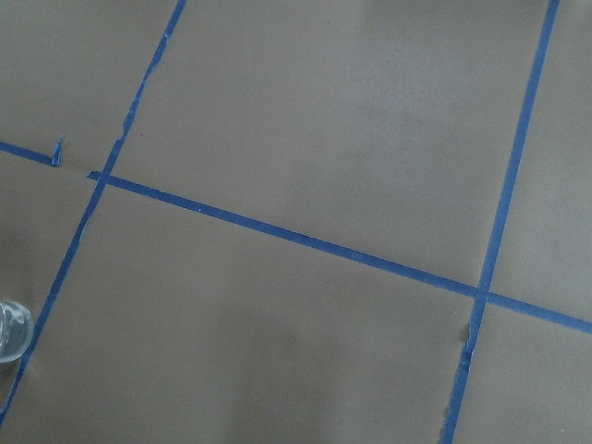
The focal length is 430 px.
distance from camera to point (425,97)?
17.7 inches.

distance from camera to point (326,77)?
18.3 inches.

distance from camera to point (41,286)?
17.3 inches.

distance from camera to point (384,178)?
17.1 inches.

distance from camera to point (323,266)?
16.5 inches.

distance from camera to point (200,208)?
17.4 inches.

